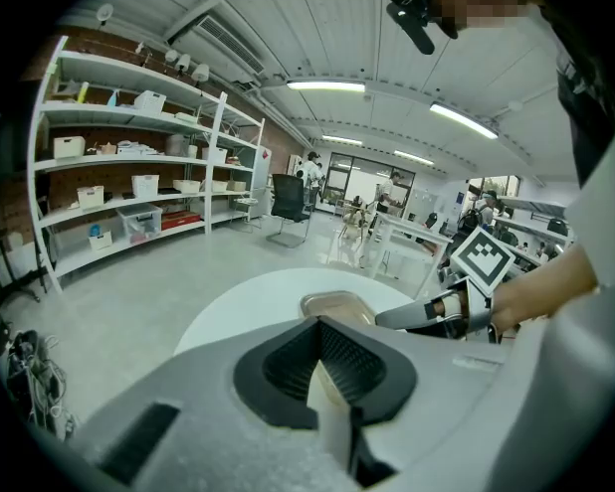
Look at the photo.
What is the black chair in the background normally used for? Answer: Sitting on
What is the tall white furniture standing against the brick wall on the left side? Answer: A shelving unit
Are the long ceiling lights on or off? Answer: The long ceiling lights are on.
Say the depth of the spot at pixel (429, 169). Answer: Approx. 12.9 ft.
